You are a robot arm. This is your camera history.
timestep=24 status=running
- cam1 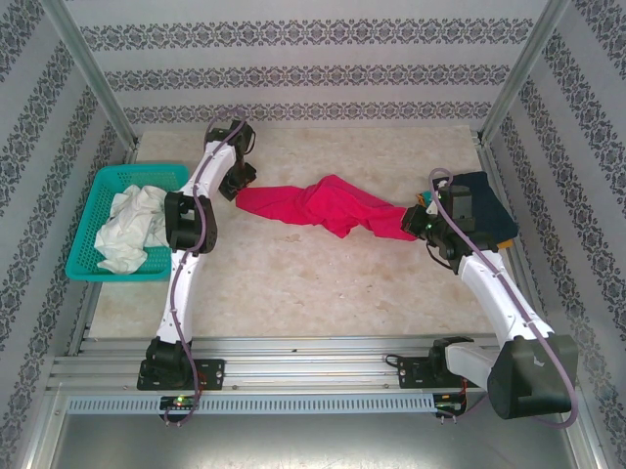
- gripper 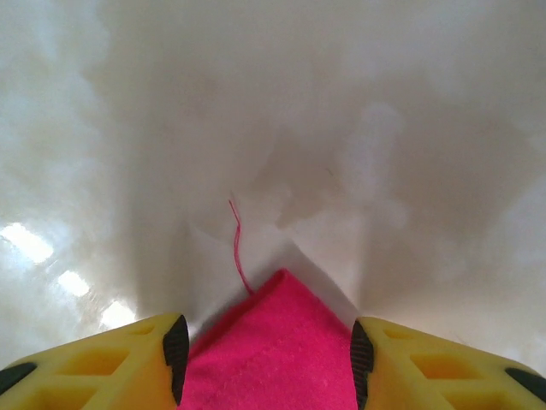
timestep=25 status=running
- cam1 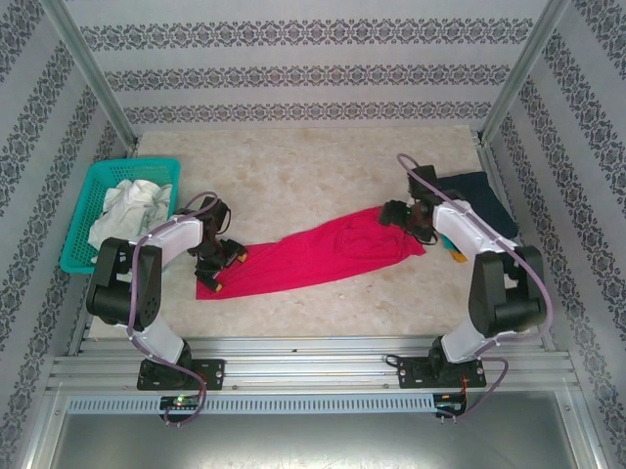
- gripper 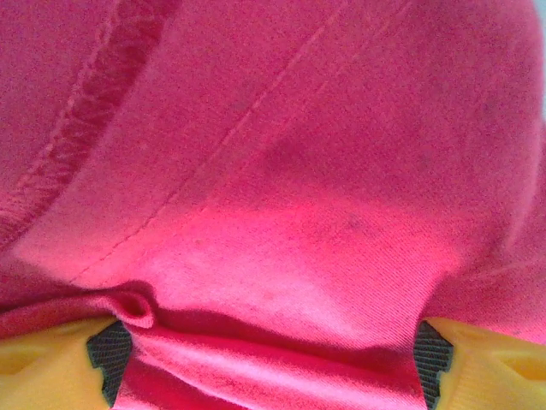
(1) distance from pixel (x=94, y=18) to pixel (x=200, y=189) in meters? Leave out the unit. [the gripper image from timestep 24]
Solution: 0.045
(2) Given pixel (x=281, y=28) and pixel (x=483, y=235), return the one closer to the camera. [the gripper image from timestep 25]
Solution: pixel (x=281, y=28)
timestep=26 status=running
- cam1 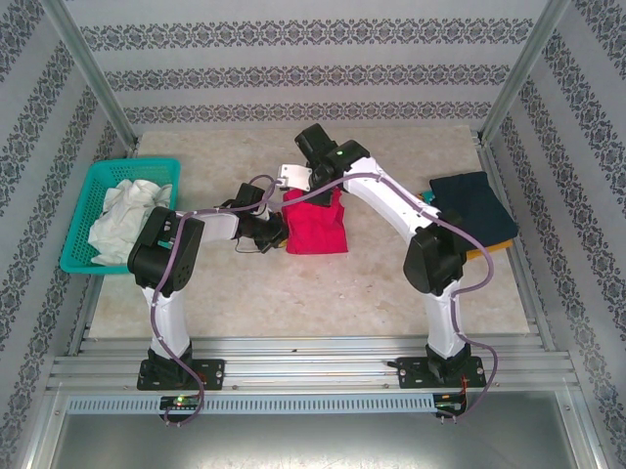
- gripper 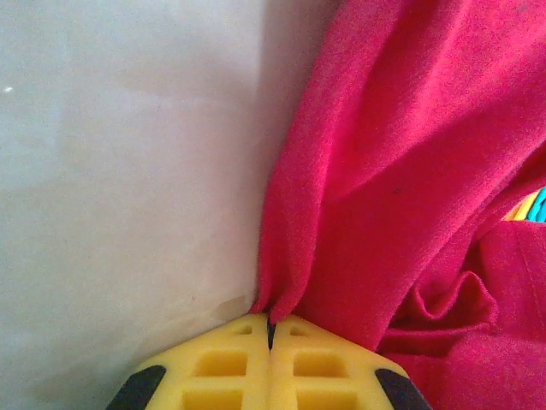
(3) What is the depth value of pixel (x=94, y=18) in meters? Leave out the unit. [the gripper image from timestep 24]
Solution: 0.074
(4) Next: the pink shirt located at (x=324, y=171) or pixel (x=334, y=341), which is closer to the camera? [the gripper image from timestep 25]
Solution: pink shirt located at (x=324, y=171)
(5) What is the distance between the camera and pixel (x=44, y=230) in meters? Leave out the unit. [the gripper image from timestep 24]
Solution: 0.088
